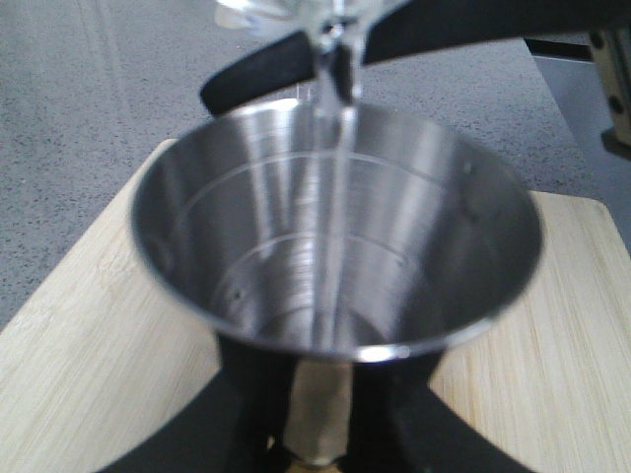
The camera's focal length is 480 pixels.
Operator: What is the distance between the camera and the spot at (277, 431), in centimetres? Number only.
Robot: 7.9
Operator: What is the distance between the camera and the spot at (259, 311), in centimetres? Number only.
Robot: 14.2
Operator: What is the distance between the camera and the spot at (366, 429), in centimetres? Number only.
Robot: 7.5
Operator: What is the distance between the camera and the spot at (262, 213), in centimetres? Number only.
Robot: 12.6
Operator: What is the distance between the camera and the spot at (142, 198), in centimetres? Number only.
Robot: 8.3
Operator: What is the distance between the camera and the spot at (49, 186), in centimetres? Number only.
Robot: 30.3
